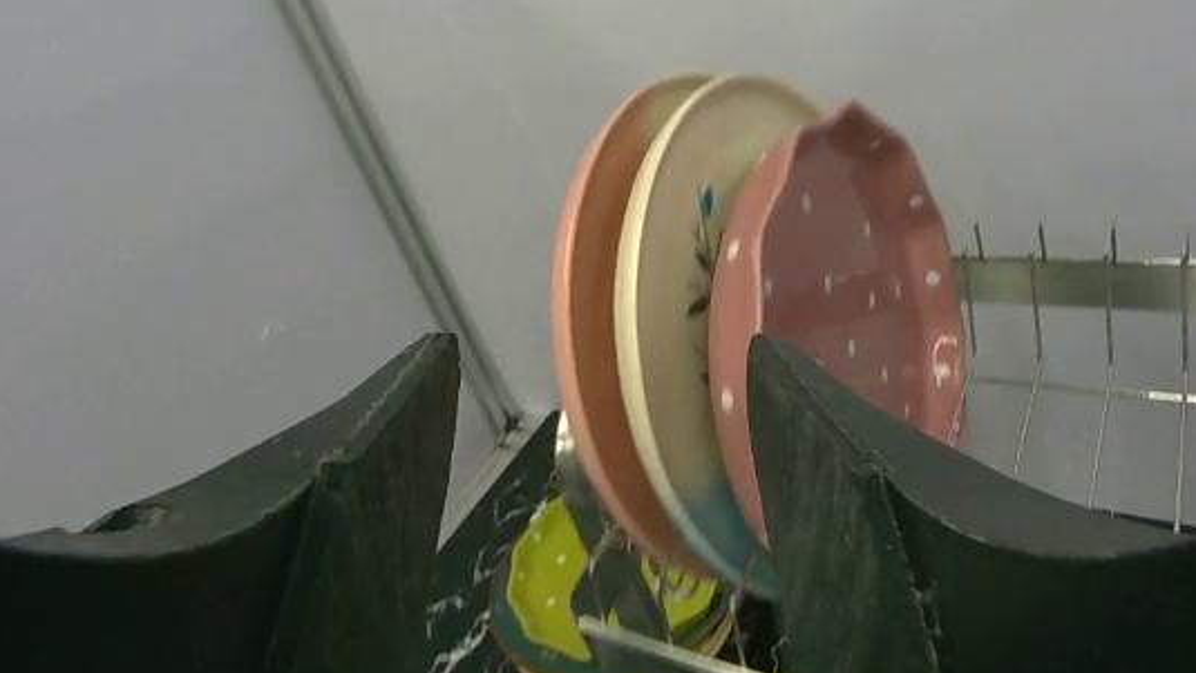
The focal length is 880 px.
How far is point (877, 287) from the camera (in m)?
0.385
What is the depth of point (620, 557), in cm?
35.1
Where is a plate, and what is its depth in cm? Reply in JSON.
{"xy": [714, 141], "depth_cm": 33.6}
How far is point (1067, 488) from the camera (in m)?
0.713
